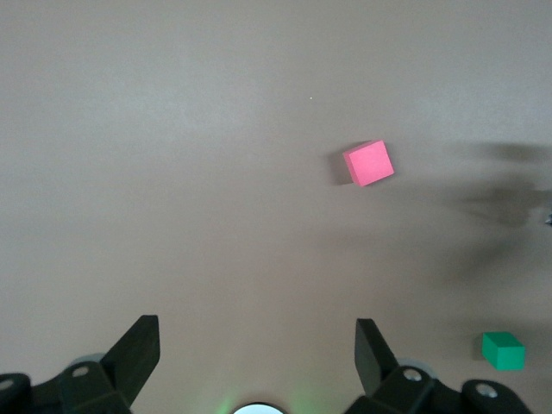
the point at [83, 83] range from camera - 59.2 cm
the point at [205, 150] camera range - 61.0 cm
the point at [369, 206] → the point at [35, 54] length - 65.6 cm
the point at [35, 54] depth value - 58.5 cm
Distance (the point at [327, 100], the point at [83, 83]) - 43.6 cm
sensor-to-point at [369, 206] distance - 62.3 cm
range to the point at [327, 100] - 58.6 cm
